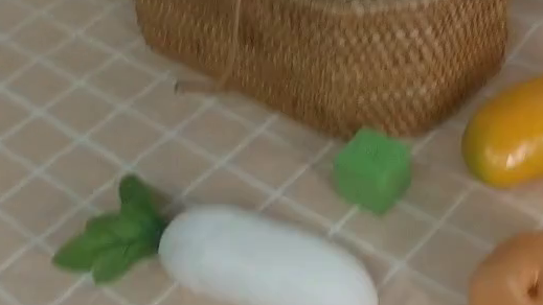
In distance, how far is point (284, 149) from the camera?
63.2 cm

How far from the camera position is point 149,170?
0.63 metres

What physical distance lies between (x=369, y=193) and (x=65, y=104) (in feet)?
0.81

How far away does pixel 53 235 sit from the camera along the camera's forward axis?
0.60m

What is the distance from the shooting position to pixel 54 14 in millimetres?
774

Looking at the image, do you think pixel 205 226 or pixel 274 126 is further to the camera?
pixel 274 126

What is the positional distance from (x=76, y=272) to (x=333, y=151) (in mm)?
182

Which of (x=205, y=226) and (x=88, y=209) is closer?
(x=205, y=226)

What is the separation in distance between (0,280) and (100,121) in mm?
143

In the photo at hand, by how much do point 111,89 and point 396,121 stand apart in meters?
0.22

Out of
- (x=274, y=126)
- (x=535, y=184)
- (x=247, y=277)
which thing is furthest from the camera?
(x=274, y=126)

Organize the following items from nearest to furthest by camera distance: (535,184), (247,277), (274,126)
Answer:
(247,277) → (535,184) → (274,126)

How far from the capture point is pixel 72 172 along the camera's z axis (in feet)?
2.10

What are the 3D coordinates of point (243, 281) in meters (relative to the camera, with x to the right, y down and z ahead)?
(-0.016, 0.073, 0.534)

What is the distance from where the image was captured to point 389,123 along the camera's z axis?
614 mm

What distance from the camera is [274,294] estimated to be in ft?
1.73

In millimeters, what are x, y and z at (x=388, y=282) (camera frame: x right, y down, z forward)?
(67, 75, 547)

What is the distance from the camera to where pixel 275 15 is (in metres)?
0.58

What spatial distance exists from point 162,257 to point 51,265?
73 millimetres

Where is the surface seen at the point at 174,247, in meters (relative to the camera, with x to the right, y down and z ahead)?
(-0.057, 0.055, 0.554)

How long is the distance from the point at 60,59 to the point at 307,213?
25.7cm

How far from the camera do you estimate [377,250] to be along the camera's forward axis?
0.56m
